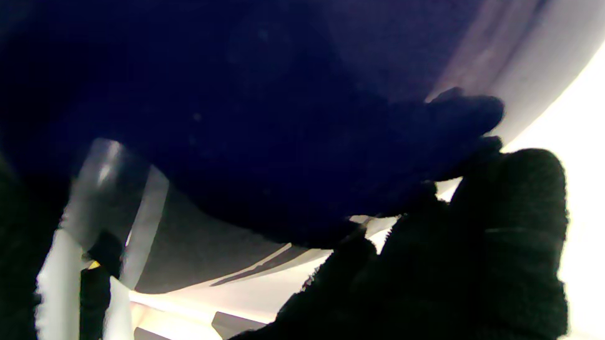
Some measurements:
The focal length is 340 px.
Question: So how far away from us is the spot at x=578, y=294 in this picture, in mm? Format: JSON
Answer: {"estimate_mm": 221}

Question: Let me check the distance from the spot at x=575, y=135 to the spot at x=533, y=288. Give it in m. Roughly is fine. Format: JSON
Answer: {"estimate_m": 0.08}

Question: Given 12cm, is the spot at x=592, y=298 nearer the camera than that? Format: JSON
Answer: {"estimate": false}

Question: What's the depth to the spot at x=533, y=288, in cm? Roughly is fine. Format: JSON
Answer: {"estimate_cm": 8}

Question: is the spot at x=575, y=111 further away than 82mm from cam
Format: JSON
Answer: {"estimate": true}

